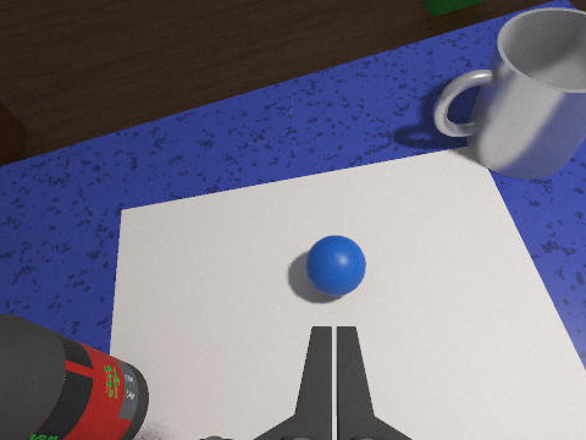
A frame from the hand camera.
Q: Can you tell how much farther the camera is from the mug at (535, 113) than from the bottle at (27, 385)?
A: ~8.5 cm.
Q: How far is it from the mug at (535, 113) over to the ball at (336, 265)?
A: ~16.0 cm.
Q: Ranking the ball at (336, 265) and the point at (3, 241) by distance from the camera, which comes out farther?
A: The point at (3, 241).
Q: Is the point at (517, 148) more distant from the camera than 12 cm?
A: Yes.
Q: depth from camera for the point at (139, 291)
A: ~30.0 cm.
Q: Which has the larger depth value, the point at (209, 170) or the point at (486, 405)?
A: The point at (209, 170).
